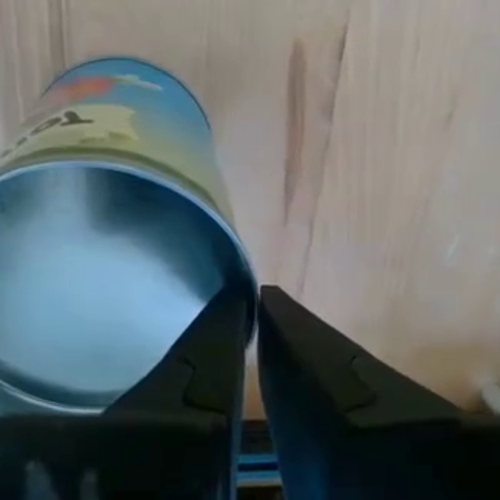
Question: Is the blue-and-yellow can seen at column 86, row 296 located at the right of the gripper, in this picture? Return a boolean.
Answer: false

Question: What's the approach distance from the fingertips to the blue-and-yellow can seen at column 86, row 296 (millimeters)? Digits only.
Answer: 6

